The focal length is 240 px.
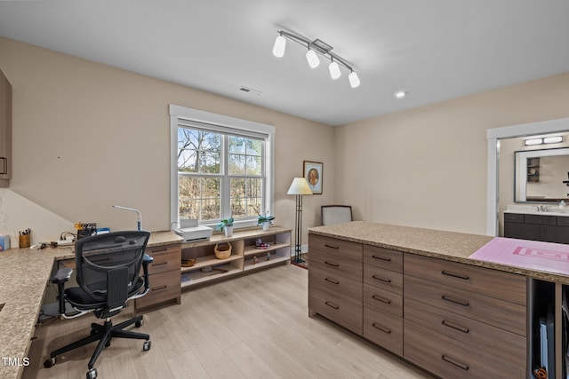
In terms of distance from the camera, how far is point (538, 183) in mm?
3979

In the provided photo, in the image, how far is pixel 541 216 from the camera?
3611mm

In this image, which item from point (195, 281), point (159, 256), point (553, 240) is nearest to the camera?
point (159, 256)

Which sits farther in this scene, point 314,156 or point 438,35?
point 314,156

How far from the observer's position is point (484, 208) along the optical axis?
3250mm

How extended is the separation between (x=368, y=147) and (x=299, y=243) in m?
2.25

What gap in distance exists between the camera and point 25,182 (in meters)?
2.21

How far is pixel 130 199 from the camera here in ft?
9.07

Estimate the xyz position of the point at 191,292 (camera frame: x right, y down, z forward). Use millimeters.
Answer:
(-1136, 1261, 2918)

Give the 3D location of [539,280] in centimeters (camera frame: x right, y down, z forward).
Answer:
(154, 55, 144)

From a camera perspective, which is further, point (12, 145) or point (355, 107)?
point (355, 107)

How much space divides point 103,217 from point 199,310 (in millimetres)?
1450

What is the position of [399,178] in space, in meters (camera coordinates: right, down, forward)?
(2.00, -0.19, 4.15)

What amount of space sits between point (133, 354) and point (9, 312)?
3.54 feet

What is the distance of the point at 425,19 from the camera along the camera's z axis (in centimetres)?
188

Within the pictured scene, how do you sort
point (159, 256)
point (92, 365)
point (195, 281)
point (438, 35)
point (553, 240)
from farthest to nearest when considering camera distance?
1. point (553, 240)
2. point (195, 281)
3. point (159, 256)
4. point (438, 35)
5. point (92, 365)

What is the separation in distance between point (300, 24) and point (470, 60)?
1.87 meters

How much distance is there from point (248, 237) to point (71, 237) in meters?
1.91

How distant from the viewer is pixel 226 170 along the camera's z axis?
366cm

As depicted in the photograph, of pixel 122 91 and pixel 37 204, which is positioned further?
pixel 122 91

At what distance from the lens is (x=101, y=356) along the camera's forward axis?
181 cm

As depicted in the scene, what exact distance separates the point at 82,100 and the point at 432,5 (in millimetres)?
3288

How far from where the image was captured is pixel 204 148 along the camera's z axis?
346 centimetres
